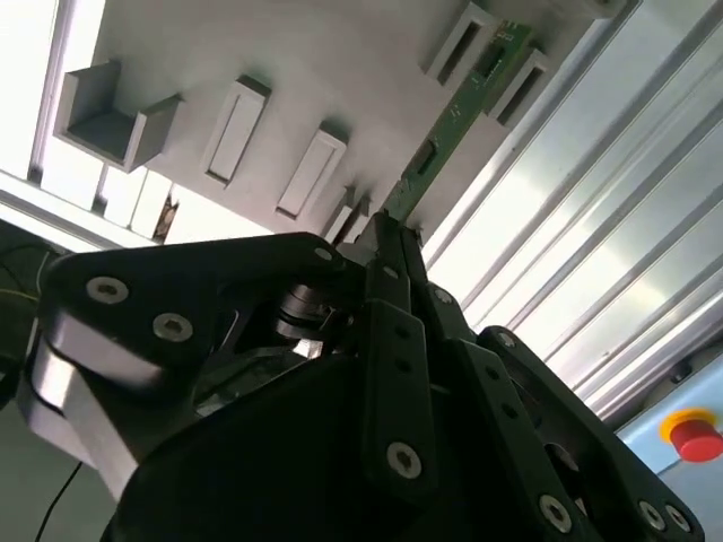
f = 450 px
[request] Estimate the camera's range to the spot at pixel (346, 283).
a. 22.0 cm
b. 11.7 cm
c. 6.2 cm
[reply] b
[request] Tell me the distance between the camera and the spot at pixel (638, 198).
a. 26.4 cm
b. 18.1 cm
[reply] a
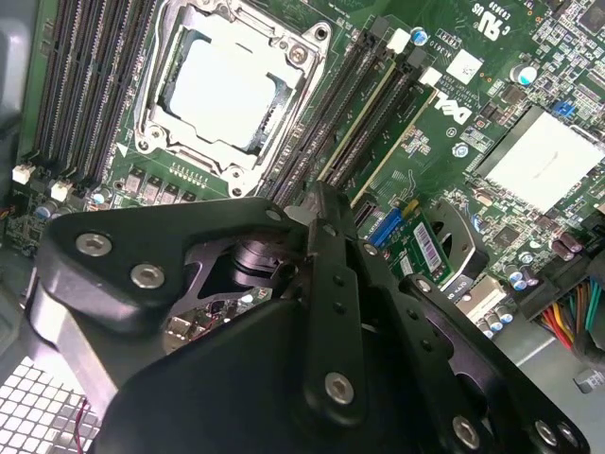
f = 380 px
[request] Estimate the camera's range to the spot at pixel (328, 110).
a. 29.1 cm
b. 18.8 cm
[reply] b
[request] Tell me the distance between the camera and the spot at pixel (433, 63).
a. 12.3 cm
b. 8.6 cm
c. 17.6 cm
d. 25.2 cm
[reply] c
